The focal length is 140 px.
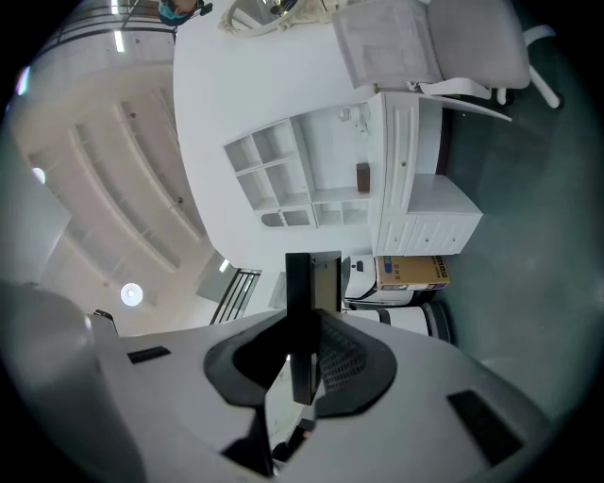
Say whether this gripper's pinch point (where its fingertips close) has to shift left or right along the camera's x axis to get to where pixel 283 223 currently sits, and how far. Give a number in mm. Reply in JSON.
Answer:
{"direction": "left", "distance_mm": 216}

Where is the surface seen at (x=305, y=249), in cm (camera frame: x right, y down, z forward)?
(2.0, 14.5, 219.5)

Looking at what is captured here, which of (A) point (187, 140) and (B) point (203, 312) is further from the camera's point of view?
(B) point (203, 312)

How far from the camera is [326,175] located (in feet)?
4.32

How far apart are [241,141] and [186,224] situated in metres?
4.75

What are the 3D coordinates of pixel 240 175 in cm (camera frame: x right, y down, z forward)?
(-63.6, -64.1, 128.2)

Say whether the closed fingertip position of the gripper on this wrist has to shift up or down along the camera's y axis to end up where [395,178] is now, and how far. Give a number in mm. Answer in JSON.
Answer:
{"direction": "up", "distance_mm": 367}

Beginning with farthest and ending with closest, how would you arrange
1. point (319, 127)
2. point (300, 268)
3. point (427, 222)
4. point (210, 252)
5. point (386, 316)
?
point (210, 252), point (386, 316), point (319, 127), point (427, 222), point (300, 268)

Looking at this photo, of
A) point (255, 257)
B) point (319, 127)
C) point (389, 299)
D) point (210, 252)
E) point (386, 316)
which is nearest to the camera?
point (319, 127)

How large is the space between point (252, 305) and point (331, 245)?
1942mm

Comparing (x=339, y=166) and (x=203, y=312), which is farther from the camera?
(x=203, y=312)

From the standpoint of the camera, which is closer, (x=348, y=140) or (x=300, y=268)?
(x=300, y=268)

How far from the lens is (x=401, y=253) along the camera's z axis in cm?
97.4

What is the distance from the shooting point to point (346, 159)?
115.6 cm

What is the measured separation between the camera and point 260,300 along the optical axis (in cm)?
261.6

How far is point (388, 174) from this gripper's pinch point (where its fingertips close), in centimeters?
77.3

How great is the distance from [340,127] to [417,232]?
1001 mm

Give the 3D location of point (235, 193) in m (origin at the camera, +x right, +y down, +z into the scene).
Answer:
(-0.900, -0.609, 1.719)

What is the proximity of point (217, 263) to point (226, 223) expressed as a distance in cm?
253.0

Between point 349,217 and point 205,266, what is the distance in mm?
4618

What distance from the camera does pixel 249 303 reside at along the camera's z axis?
261.6 cm

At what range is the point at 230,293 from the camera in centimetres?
319.3

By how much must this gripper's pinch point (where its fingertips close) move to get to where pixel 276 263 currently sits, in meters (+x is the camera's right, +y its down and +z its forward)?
(-0.524, 0.409, 2.641)

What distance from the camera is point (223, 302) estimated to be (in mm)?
3007

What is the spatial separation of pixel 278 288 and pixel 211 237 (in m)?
1.77

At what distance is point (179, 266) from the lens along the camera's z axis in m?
4.14

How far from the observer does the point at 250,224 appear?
2075 millimetres
